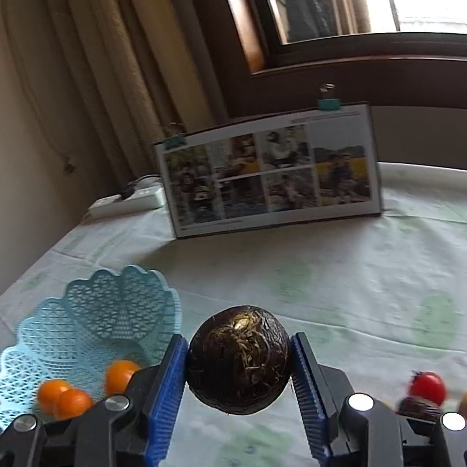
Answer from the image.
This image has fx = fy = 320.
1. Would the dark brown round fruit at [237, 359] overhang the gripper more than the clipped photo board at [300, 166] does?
no
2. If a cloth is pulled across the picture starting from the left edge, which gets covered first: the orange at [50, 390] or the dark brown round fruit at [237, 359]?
the orange
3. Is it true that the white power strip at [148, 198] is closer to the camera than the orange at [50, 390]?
no
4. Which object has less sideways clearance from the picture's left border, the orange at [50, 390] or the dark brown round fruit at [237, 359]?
the orange
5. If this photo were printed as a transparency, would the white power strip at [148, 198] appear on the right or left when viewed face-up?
left
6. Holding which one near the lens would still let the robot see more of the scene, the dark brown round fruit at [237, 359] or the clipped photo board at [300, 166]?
the dark brown round fruit
